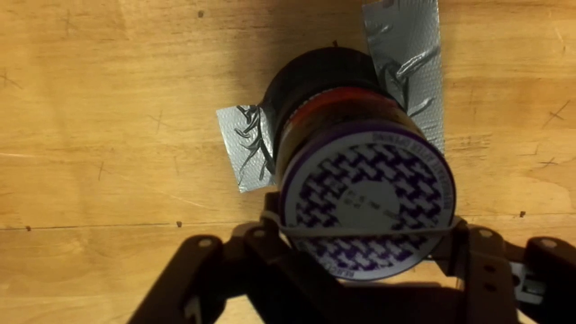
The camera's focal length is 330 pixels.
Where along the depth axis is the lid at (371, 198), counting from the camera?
12.8 cm
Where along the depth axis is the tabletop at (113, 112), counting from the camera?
25.8 cm
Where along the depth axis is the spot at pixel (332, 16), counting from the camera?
22.5 cm
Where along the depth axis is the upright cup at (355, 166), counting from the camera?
12.3 cm
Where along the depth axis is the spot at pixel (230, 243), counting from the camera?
12.3 cm
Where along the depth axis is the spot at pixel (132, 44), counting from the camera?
23.8 cm
